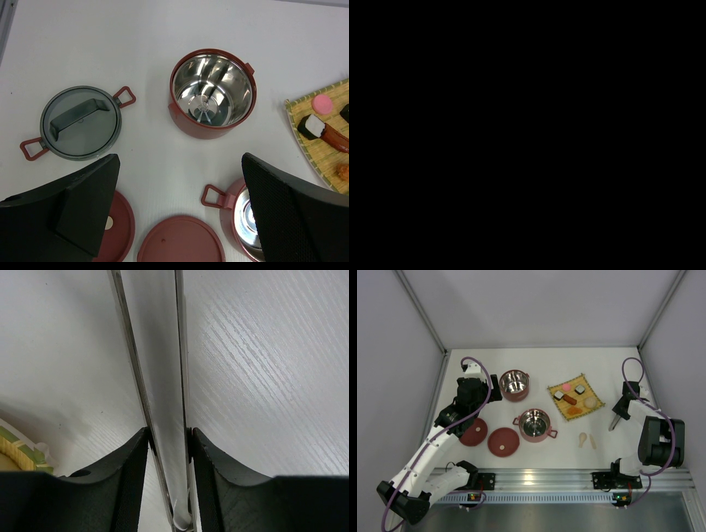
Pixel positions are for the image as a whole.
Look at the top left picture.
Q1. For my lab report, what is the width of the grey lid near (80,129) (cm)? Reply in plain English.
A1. The grey lid near (80,129) is approximately 14.4 centimetres in width.

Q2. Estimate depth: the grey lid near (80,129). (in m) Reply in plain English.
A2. The grey lid near (80,129) sits 0.386 metres from the camera.

